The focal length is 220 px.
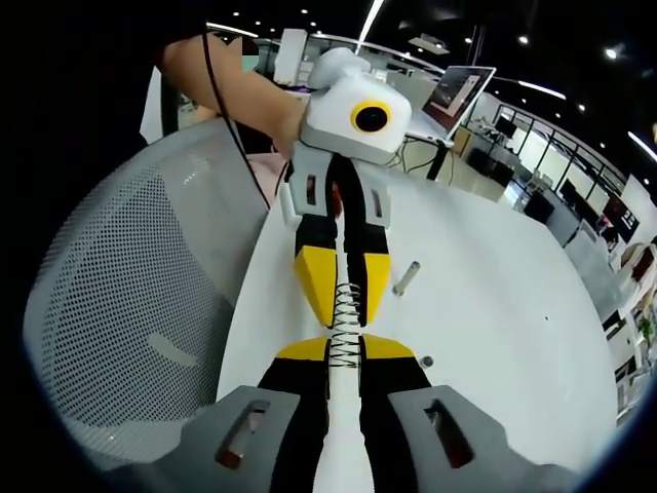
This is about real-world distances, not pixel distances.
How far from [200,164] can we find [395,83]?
5543mm

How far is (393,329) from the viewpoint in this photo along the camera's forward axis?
0.793 ft

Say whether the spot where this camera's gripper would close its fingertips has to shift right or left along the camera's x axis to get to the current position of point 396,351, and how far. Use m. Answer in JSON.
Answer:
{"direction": "right", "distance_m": 0.022}

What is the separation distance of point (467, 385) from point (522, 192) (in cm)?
562.3

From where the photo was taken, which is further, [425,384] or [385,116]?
[385,116]

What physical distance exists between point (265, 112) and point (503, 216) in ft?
2.503

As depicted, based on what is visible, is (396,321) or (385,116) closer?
(385,116)

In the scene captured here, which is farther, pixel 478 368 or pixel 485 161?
pixel 485 161

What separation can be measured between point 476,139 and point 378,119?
17.496 ft

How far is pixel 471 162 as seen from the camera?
404.8cm

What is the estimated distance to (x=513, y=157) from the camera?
11.845 feet

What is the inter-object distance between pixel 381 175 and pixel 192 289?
21.6 centimetres

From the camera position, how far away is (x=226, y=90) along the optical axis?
18.5 centimetres

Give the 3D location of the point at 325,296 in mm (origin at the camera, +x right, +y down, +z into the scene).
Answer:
(-7, 30, 120)

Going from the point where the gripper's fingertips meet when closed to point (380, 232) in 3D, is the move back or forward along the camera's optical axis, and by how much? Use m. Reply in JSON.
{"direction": "forward", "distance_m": 0.029}

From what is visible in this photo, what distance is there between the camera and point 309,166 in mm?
148

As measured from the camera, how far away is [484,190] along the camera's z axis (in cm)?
326.8

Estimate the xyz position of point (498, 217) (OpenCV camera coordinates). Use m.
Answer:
(0.525, -0.085, 0.569)

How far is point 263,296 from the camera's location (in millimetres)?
238

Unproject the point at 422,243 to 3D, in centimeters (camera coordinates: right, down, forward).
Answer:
(15.3, 0.1, 37.5)

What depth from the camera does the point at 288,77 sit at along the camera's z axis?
406.5 centimetres

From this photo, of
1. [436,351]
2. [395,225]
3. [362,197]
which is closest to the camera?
[362,197]

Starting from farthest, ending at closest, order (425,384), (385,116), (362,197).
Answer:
(362,197) → (385,116) → (425,384)

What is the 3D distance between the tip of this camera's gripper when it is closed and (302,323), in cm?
11.2

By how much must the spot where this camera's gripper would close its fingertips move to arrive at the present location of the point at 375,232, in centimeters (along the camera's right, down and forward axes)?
(2.2, -6.9, 2.7)

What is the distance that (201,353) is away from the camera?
0.576ft

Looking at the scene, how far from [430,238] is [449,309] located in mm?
157
